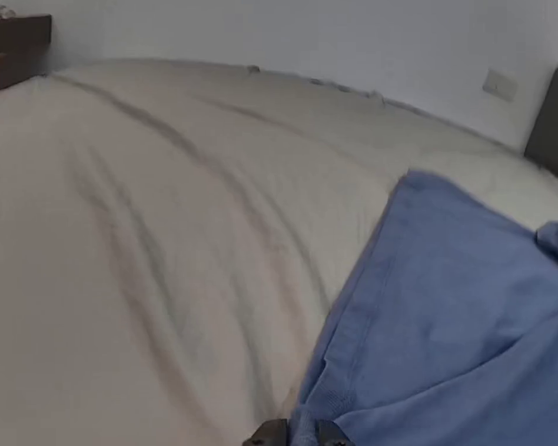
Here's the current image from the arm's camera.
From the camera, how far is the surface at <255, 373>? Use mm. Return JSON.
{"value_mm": 158}

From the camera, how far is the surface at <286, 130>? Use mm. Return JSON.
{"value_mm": 538}

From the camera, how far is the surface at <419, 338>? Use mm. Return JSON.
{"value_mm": 181}

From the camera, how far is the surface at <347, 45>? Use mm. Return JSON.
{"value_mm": 1227}

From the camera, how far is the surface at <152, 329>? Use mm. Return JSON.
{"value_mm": 168}

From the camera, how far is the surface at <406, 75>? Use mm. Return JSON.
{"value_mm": 1267}

